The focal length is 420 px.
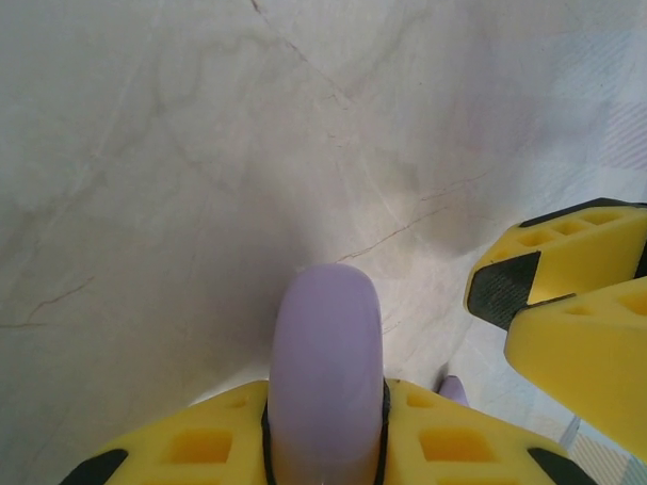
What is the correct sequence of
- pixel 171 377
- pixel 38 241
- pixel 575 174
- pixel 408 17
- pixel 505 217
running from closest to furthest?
pixel 38 241
pixel 171 377
pixel 408 17
pixel 505 217
pixel 575 174

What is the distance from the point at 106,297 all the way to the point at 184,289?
15 mm

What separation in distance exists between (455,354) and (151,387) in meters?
0.153

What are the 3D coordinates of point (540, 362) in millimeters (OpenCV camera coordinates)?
(53, 30, 102)

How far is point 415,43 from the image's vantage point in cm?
11.6

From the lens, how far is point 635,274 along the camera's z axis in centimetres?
13.7

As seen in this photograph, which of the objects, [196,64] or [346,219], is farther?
[346,219]

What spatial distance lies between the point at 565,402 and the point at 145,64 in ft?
0.376

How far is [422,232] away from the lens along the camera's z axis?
0.482ft

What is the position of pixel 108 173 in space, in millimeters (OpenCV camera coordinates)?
(-35, -11, 68)

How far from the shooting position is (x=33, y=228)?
0.063 m

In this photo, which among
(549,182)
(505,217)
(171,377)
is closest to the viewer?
(171,377)

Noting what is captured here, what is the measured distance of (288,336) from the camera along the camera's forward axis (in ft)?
0.230

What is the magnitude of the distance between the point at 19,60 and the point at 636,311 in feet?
0.430

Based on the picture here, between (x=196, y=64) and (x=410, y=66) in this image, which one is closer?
(x=196, y=64)

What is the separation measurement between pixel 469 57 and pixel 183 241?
0.113 metres

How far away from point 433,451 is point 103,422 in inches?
2.40

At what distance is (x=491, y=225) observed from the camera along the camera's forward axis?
0.190 meters

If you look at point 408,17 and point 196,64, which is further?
point 408,17

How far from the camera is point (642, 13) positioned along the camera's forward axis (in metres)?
0.280

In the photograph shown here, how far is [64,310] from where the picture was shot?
0.069 meters

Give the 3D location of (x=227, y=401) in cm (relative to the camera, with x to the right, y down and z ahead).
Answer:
(-1.8, 3.0, 7.8)

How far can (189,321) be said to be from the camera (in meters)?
0.087
